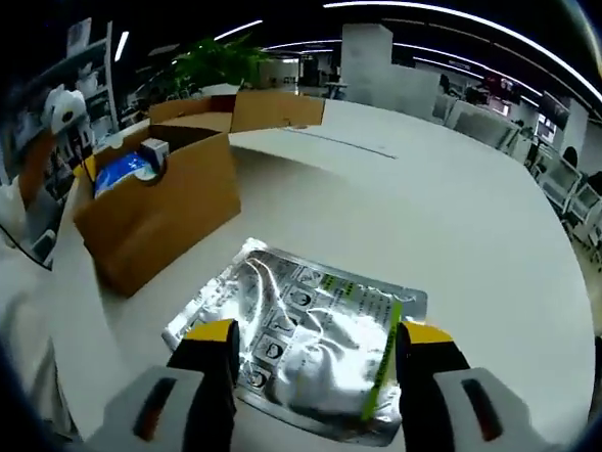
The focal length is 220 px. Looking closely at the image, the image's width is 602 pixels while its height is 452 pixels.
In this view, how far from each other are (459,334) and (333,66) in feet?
18.447

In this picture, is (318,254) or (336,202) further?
(336,202)

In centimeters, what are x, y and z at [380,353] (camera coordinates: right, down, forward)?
(5.0, 8.1, 11.2)

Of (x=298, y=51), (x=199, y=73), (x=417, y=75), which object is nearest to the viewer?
(x=199, y=73)

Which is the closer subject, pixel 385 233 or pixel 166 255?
pixel 166 255

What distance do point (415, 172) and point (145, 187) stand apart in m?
0.363

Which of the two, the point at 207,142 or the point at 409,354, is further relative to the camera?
the point at 207,142

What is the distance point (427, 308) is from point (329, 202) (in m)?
0.153

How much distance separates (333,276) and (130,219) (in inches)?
6.59

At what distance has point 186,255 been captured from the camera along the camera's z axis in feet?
0.597

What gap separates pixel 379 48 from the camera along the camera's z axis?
3404 mm

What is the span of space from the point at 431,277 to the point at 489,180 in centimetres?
36.6

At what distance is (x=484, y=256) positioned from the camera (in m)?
0.169

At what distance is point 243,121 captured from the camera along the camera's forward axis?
0.178 m

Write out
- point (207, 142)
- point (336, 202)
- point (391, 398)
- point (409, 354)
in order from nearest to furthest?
point (409, 354)
point (391, 398)
point (207, 142)
point (336, 202)

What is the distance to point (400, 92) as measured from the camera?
2.604 feet

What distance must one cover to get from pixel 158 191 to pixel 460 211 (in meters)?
0.339

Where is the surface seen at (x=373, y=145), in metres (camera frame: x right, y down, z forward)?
(0.148, -0.166, 0.403)

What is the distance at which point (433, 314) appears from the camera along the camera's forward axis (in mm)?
130

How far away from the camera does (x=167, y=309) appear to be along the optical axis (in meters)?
0.136

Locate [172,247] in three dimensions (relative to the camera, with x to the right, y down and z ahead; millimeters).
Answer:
(-118, 20, 171)

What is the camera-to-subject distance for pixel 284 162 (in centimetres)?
33.1

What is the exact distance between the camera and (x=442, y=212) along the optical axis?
0.750ft
